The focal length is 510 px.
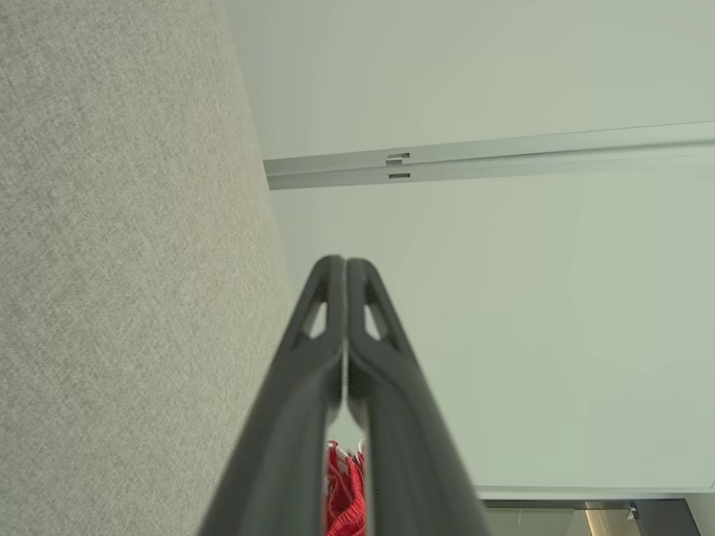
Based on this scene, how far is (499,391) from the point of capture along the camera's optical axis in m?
1.10

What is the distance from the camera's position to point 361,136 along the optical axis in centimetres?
76.5

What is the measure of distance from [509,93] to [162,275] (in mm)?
608

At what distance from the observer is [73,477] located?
192mm

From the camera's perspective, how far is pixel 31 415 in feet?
0.56

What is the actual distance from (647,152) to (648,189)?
0.07 m

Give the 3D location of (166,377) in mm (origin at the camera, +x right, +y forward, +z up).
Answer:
(-101, 262, -57)

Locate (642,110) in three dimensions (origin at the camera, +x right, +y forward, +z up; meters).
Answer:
(0.408, 0.740, 0.226)

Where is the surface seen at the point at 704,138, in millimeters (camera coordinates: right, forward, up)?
(515, 772, 193)

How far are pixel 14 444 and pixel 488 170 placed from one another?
29.40 inches

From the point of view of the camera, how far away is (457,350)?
103.7 cm

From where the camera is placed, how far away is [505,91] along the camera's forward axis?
0.71m

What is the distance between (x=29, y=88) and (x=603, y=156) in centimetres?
79.7

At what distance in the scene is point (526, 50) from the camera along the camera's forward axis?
68.1cm

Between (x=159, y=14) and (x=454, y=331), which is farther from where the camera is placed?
(x=454, y=331)

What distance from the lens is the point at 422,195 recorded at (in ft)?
2.73

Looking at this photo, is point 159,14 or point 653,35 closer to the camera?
point 159,14

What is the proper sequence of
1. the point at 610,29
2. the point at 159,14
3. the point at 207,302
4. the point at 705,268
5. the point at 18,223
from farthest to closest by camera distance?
the point at 705,268, the point at 610,29, the point at 207,302, the point at 159,14, the point at 18,223

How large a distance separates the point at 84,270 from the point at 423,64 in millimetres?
605

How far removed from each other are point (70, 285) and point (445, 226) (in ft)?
2.39

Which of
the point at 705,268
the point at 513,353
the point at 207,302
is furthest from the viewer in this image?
the point at 513,353

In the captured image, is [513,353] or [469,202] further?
[513,353]

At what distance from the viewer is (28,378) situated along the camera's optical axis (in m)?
0.17
